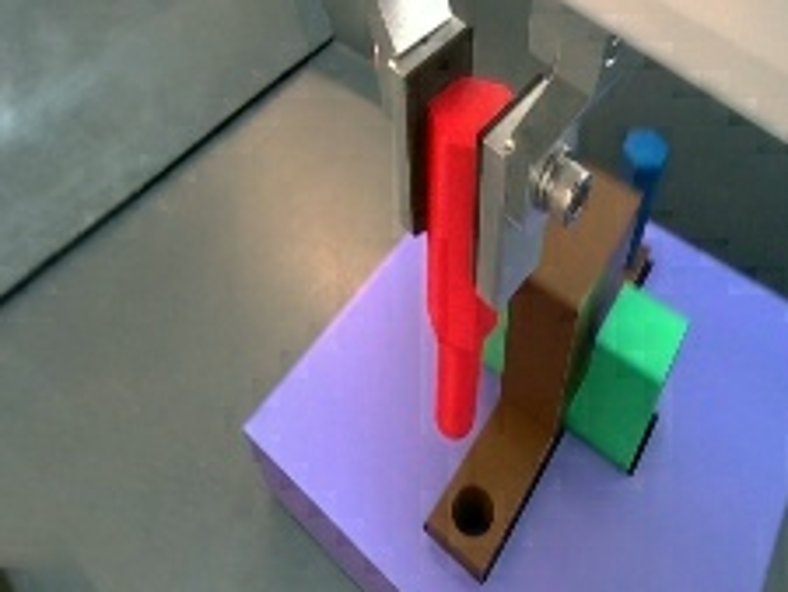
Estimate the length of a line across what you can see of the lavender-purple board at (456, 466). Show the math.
True span ≈ 24.6 cm
Endpoints: (262, 409), (770, 558)
Apparent span = √((770 - 262)² + (558 - 409)²) = 529 px
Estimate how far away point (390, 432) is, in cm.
27.4
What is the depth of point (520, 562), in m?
0.243
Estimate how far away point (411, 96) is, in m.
0.132
